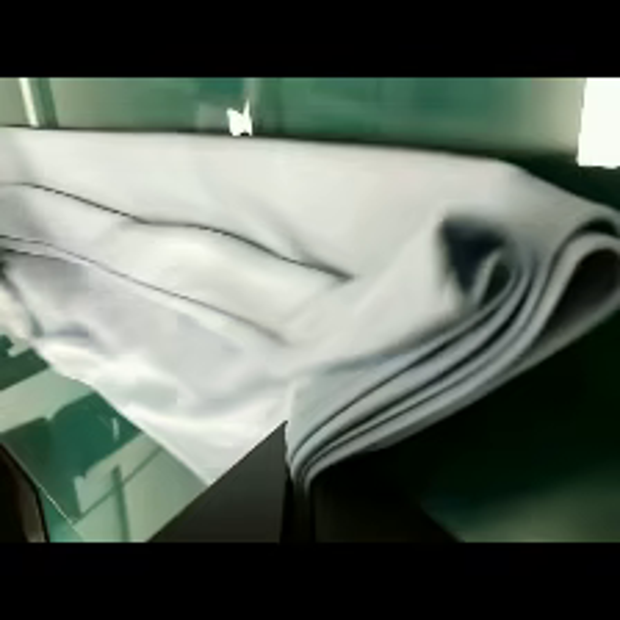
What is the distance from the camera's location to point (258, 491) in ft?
0.402
